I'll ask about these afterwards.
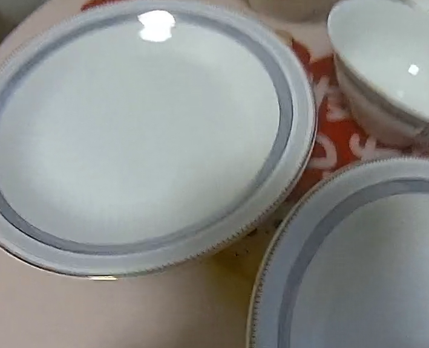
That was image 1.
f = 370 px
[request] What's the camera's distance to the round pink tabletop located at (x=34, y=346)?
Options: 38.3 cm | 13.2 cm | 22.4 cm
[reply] 22.4 cm
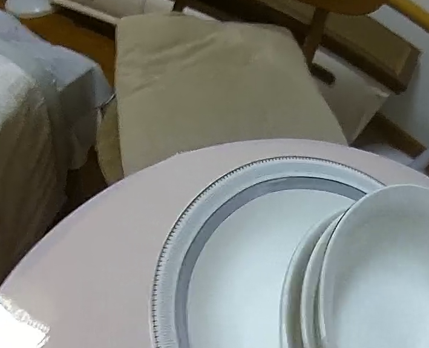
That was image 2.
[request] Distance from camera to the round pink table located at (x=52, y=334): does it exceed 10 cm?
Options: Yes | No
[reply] Yes
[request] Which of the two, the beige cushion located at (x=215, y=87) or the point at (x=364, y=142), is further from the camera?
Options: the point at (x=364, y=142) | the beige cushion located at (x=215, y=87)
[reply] the point at (x=364, y=142)
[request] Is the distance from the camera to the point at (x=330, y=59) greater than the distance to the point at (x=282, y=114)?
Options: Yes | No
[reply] Yes
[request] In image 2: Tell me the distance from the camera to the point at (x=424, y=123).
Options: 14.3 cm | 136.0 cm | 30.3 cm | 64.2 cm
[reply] 136.0 cm
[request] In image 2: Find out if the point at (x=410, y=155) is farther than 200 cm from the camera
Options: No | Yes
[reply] No
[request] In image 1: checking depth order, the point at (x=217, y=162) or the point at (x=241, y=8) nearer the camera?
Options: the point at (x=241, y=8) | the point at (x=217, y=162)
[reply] the point at (x=217, y=162)
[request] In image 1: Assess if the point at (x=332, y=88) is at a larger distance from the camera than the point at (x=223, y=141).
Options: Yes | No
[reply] Yes
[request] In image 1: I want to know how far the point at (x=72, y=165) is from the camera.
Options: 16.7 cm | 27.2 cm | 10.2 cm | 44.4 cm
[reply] 27.2 cm
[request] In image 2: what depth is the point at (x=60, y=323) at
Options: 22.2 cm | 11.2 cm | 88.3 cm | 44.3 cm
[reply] 22.2 cm
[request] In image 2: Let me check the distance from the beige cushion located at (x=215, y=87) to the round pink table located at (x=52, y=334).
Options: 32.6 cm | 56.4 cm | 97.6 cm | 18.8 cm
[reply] 56.4 cm
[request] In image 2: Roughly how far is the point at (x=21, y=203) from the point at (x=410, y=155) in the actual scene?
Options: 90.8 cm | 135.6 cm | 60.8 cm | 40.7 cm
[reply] 135.6 cm
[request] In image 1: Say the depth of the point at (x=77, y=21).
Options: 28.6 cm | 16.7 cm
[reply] 28.6 cm
